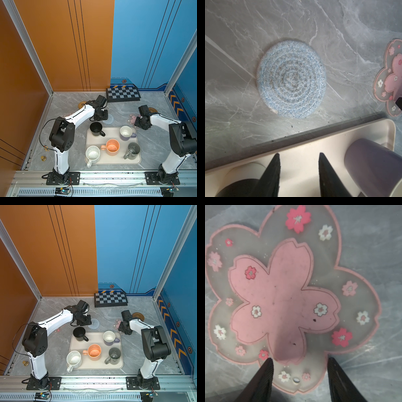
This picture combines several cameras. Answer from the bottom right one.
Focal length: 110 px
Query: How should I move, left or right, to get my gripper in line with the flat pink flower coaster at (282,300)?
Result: left
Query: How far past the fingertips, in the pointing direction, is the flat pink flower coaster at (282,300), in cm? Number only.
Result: 2.2
